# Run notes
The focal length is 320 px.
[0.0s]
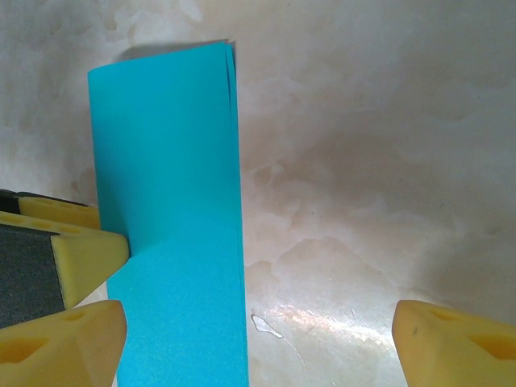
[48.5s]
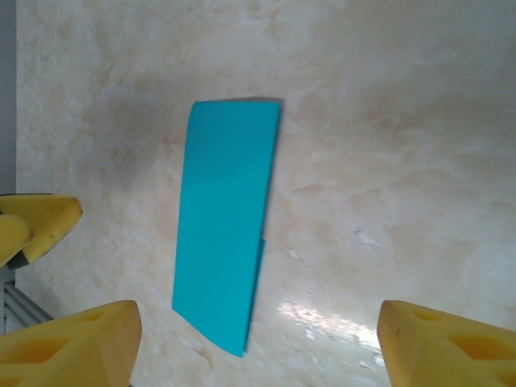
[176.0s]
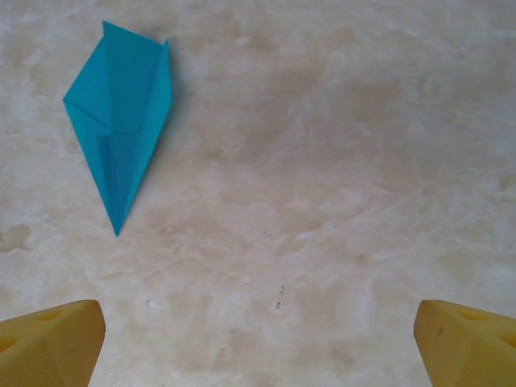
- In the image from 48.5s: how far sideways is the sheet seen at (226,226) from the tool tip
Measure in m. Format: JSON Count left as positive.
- {"left_m": 0.025}
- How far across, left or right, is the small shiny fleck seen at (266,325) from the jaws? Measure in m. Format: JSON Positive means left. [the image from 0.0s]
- {"left_m": -0.003}
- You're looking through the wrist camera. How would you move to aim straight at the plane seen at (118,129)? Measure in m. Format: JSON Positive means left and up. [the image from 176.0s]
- {"left_m": 0.130, "up_m": 0.000}
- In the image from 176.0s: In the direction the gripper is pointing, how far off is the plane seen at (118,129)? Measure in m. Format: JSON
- {"value_m": 0.225}
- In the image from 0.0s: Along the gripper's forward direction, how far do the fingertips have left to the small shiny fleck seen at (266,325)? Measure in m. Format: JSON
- {"value_m": 0.035}
